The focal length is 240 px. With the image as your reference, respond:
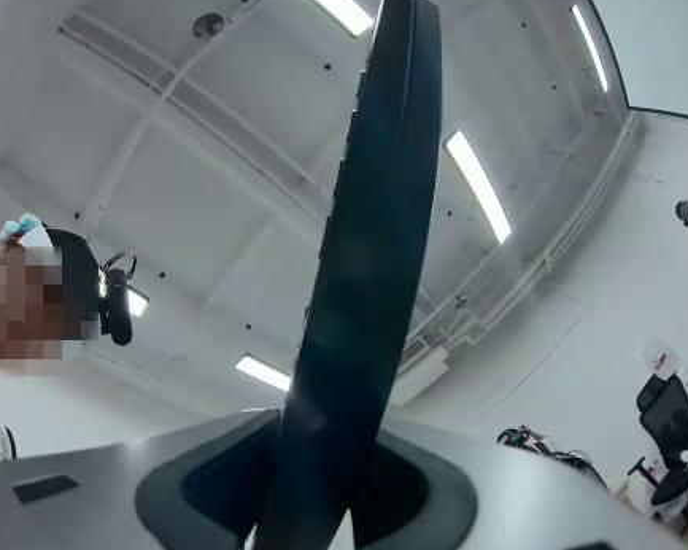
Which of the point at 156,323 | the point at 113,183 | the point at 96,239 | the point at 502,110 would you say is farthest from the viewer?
the point at 502,110

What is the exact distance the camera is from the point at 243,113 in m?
1.851

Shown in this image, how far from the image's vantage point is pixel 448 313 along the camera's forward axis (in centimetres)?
306.7

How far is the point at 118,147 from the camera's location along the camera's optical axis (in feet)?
4.862

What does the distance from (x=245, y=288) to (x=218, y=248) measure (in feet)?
1.655

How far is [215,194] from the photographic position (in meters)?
1.963

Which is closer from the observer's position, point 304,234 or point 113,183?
point 113,183

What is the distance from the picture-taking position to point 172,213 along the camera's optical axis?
188.2cm

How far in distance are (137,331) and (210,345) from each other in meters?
0.891

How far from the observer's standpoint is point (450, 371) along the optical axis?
121.77 inches

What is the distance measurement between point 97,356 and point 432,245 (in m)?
4.371

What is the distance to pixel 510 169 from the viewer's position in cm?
301.2

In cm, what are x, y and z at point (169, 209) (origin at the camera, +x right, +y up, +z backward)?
(-159.6, 65.2, -185.6)

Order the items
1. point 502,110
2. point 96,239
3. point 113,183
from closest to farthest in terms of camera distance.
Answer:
point 113,183, point 96,239, point 502,110

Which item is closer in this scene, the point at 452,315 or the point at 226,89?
the point at 226,89

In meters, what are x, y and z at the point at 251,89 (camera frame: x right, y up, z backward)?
(-0.768, 1.692, -1.791)

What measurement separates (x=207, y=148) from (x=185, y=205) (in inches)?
22.32

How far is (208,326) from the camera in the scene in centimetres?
236.4

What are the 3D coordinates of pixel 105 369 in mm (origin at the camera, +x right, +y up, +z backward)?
(-2829, -1096, -1904)

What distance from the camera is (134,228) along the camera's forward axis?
5.833ft

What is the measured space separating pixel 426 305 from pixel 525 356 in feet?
4.628

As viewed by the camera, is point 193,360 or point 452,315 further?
point 452,315

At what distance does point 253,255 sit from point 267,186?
68.6 cm
